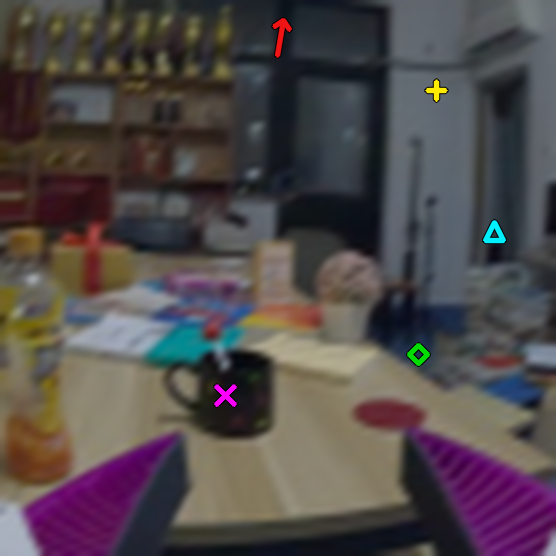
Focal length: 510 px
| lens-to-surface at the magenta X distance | 0.53 meters |
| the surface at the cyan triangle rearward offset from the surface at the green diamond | 0.82 meters |
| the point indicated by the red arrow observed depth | 3.70 meters |
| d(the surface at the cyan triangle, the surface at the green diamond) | 1.54 meters |
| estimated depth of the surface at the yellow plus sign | 4.07 meters |
